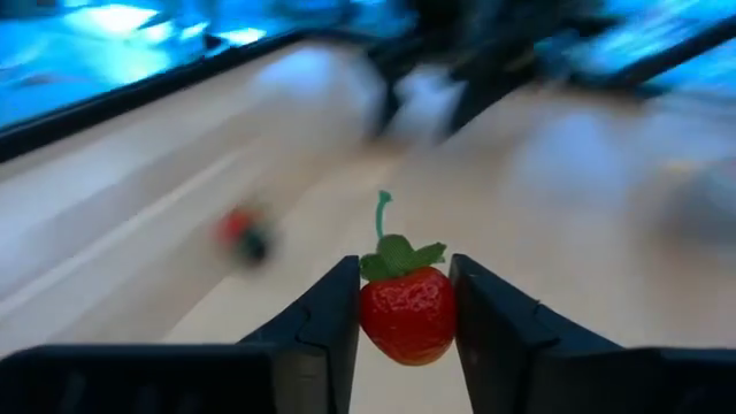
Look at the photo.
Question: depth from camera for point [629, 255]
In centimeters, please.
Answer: 26.4

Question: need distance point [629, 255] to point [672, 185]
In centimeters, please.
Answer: 14.2

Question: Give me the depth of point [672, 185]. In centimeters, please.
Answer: 34.8

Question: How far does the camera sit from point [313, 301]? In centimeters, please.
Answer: 7.6

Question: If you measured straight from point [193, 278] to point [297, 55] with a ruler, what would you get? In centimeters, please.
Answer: 45.4

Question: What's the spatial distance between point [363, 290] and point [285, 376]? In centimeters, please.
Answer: 5.6

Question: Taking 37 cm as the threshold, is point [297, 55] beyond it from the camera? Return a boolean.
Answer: true

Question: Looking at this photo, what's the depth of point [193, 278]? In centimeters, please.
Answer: 22.0

